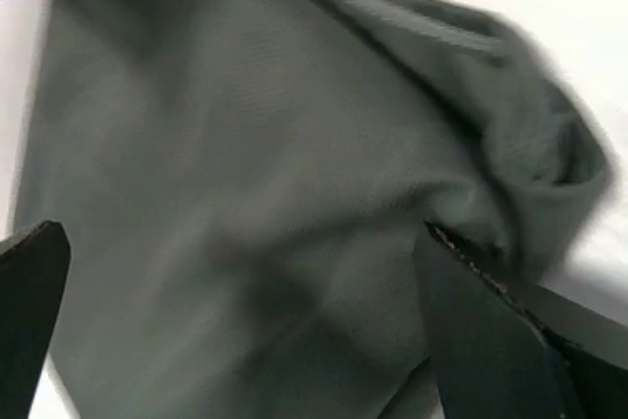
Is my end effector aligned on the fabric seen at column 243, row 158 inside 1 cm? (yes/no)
no
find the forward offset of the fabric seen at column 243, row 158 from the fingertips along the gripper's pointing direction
4.1 cm
